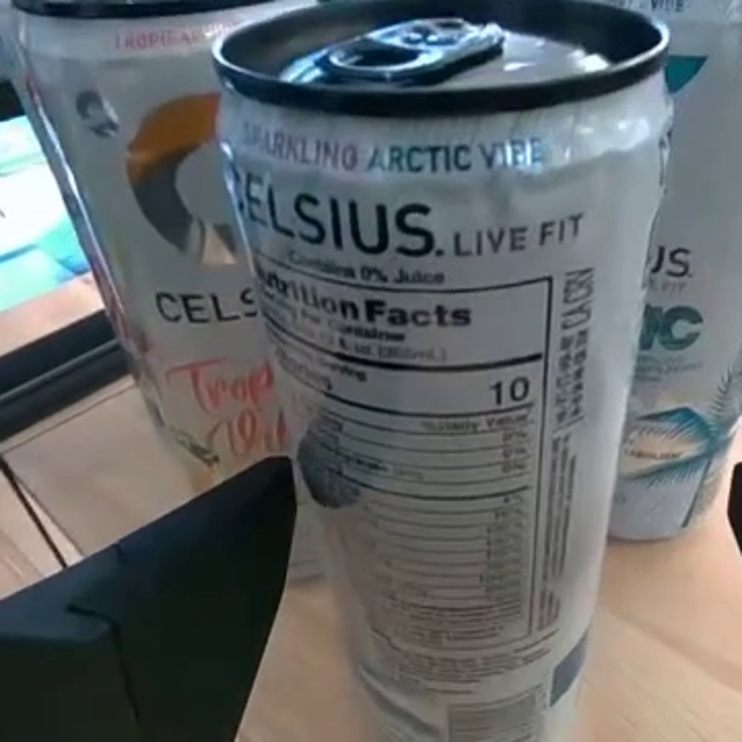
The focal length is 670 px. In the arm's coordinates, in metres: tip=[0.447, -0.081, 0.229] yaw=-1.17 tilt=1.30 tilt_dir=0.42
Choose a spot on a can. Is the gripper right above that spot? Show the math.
Can: at (444, 351)
Where the gripper would land: (531, 483)
Error right in the image ≈ -0.011 m
Error up in the image ≈ -0.016 m, ignoring height (the point only appears above the landing spot because of the viewpoint)
Image right, in the arm's axes = (cos(yaw), sin(yaw)) = (cos(-1.17), sin(-1.17)) = (0.390, -0.921)
Image up, in the arm's axes = (-sin(yaw), cos(yaw)) = (0.921, 0.390)
Move = error right · image right + error up · image up = -0.011 · (0.390, -0.921) + (-0.016) · (0.921, 0.390) = (-0.019, 0.004) m
New position = tip + move = (0.447, -0.081) + (-0.019, 0.004) = (0.428, -0.077) m
Length of the move = √((-0.019)² + 0.004²) = 0.019 m
Lined up (within 0.02 m)? 0.019 < 0.02, so yes
